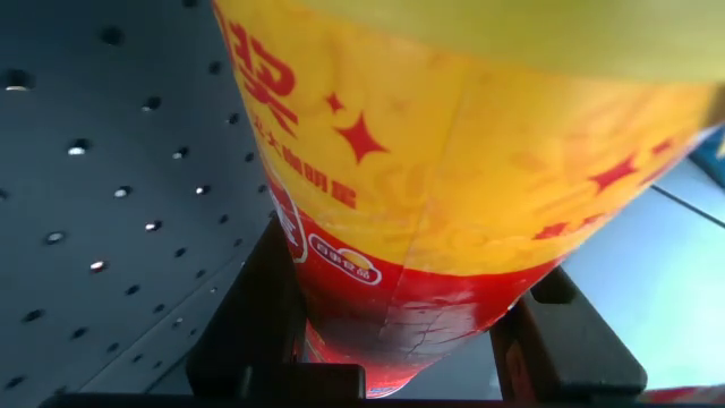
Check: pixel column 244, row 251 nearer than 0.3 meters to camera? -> yes
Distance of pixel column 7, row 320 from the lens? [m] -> 0.123 meters
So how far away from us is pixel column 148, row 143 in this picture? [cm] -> 12.8 centimeters
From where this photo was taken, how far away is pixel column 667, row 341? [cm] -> 24.8 centimeters
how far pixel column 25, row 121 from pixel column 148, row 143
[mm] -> 34 millimeters
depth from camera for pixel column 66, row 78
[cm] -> 9.9 centimeters
